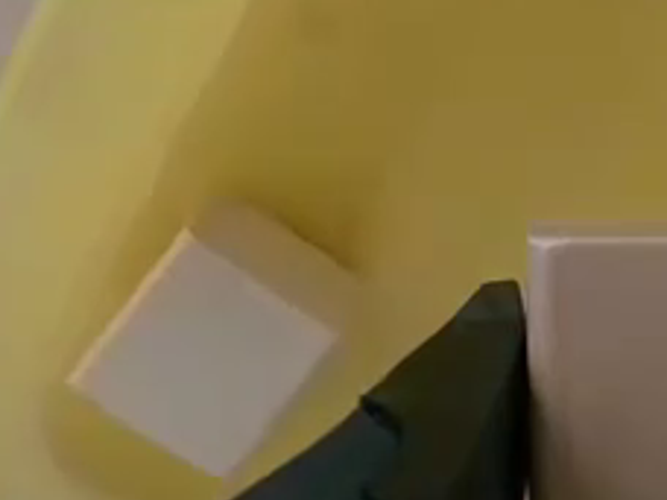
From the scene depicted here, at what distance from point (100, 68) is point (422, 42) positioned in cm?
5.4

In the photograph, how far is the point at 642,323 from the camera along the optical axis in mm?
81

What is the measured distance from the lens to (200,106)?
17.3 centimetres

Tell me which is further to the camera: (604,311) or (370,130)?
(370,130)

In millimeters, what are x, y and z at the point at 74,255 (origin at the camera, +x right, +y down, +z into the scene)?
(-44, 0, 184)

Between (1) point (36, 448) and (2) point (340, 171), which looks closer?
(2) point (340, 171)

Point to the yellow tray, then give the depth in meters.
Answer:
(513,16), 0.163 meters

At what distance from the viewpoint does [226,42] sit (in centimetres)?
16.9

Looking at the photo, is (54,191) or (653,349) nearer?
(653,349)

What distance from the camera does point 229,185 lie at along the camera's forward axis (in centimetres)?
17.7

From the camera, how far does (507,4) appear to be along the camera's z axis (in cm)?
16.2

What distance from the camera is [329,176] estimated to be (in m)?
0.17

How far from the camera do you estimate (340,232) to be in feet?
0.58

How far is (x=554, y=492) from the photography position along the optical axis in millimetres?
86

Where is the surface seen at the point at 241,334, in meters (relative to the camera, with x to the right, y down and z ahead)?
(-0.014, 0.013, 0.164)

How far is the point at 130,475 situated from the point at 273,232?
56 mm

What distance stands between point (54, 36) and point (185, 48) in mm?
21
